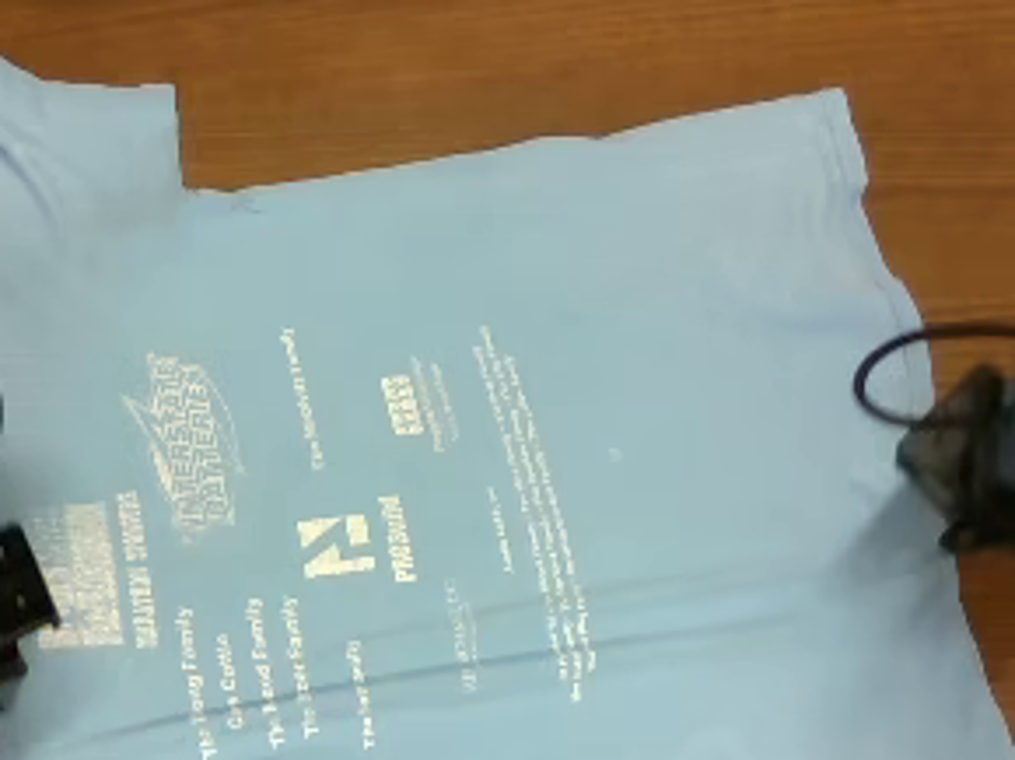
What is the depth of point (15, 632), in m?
0.758
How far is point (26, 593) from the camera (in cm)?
76.9
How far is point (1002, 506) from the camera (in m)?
0.785
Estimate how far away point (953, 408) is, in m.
0.825
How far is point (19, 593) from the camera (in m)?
0.770
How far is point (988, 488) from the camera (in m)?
0.783
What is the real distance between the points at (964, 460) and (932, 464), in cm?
1.7
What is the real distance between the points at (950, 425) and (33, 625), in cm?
47.5
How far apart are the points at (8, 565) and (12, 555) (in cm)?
0.6
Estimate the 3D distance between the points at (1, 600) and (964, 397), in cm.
49.9
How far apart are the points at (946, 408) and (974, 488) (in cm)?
4.9
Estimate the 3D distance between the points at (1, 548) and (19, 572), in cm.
1.8
